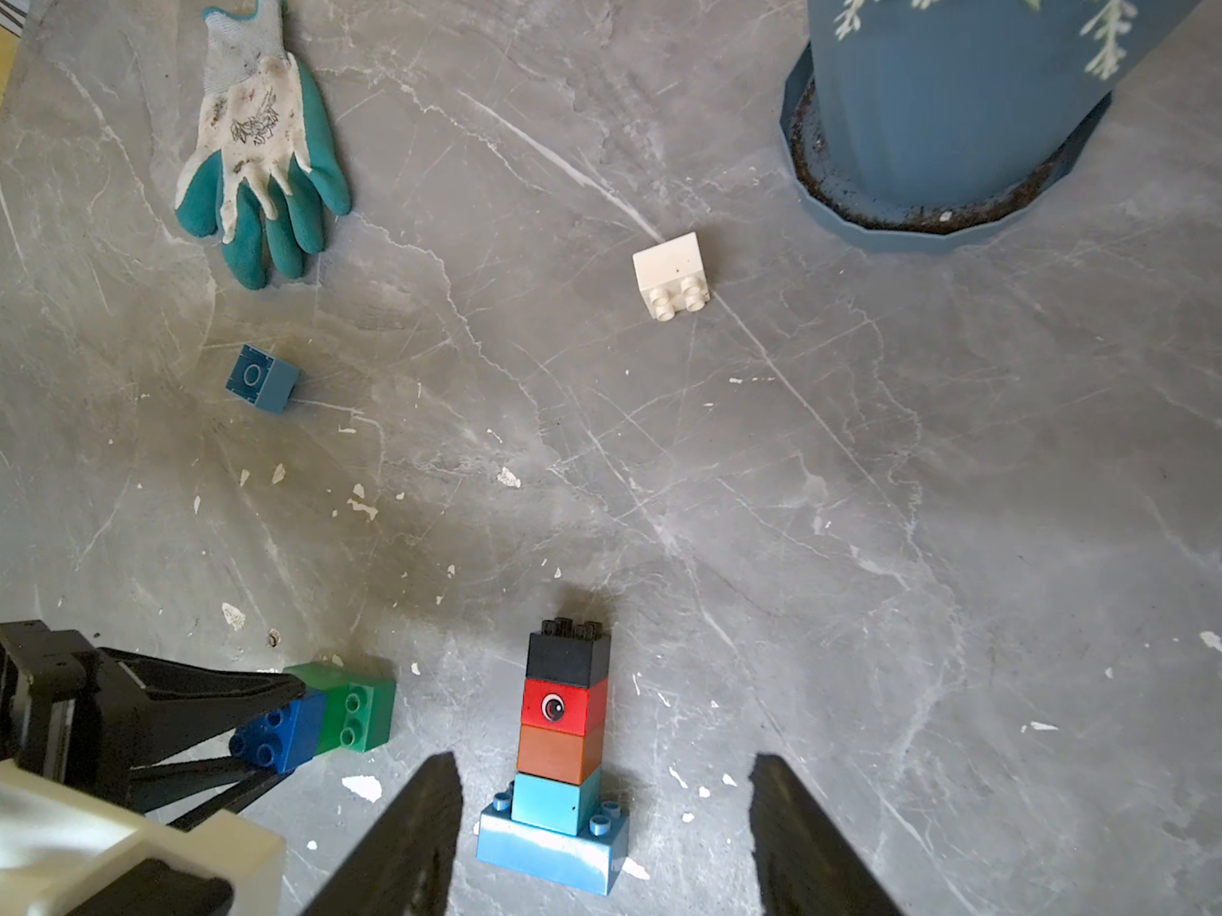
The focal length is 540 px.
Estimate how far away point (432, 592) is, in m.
0.31
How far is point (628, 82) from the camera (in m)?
0.33
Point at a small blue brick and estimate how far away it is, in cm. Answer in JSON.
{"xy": [266, 378], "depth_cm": 34.3}
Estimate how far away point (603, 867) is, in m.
0.23
